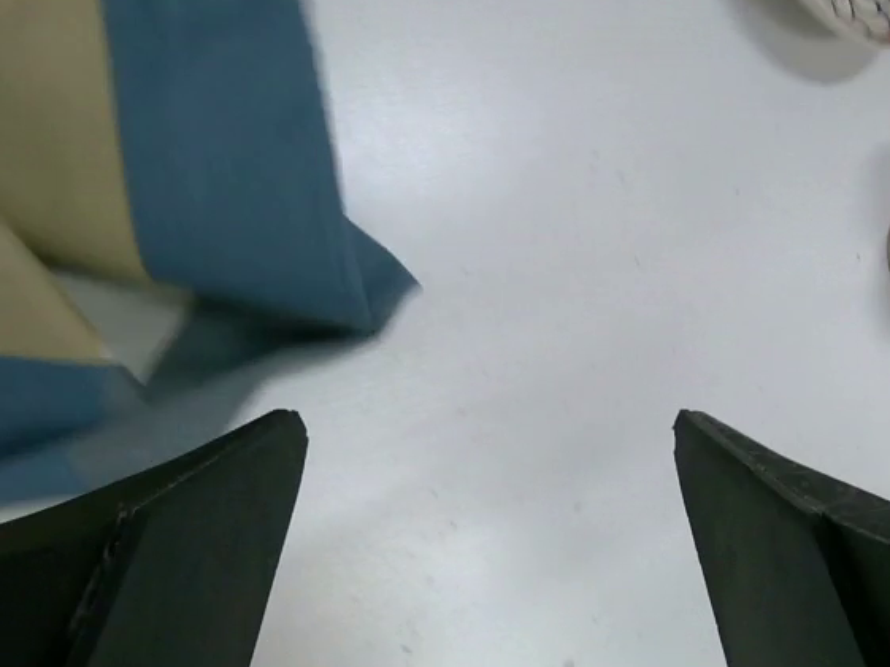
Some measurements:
(1) Is the patterned plate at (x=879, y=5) left or right of the robot hand? Tell me briefly.
Solution: From what I can see, right.
(2) how much further does the gripper need to advance to be level with the patterned plate
Roughly is fine. Tell me briefly.
Solution: About 36 centimetres, forward only.
